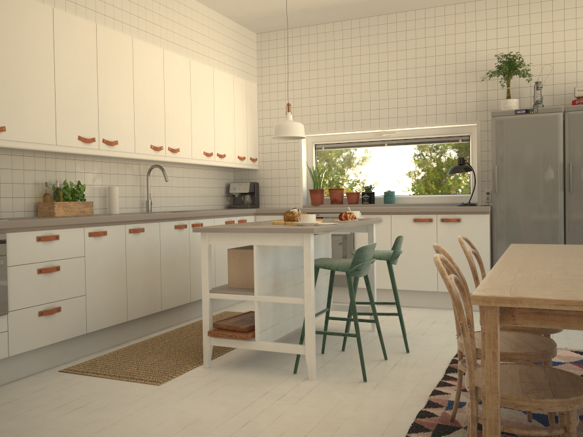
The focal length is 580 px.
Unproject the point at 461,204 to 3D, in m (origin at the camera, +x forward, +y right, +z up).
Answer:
(5.46, 1.60, 0.13)

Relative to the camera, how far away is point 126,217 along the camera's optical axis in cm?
411

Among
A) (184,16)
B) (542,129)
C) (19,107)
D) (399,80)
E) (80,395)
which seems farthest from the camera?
(399,80)

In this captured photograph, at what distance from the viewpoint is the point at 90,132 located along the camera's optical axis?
414 centimetres

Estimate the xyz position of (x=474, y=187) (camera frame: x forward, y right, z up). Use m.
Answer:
(5.51, 1.73, 0.29)

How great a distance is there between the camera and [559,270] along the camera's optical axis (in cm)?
205

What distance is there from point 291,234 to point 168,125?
218 cm

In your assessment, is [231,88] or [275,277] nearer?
[275,277]

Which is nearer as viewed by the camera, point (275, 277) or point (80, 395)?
point (80, 395)

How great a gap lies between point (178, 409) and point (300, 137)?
6.56ft

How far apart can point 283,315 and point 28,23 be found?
2462 millimetres

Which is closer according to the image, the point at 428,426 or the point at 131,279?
the point at 428,426

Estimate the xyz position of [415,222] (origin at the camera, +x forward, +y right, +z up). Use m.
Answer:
(5.30, 1.13, -0.04)

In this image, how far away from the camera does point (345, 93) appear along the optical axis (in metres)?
6.10

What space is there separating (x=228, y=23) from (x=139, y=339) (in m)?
3.36

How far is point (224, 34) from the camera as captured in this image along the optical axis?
19.2ft

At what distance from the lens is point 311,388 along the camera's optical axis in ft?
10.3

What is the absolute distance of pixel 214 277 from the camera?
524 cm

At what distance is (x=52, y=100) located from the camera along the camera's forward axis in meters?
3.82

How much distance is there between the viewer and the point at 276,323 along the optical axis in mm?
3652

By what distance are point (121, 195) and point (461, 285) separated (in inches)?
140

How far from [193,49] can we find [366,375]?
3444 millimetres

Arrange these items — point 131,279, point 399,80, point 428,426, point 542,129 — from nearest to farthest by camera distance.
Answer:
1. point 428,426
2. point 131,279
3. point 542,129
4. point 399,80
